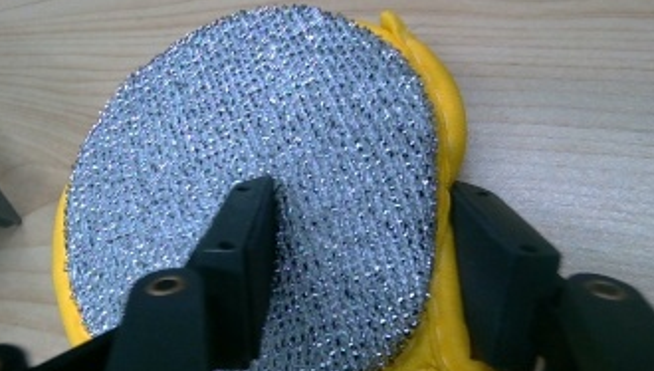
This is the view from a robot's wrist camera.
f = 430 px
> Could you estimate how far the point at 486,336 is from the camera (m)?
Looks like 0.070 metres.
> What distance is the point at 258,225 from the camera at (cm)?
It's 7.3 centimetres away.
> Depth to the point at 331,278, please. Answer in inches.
Estimated at 3.1 inches.
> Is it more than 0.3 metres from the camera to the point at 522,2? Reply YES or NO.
NO
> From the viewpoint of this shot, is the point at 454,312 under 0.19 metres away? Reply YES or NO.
YES
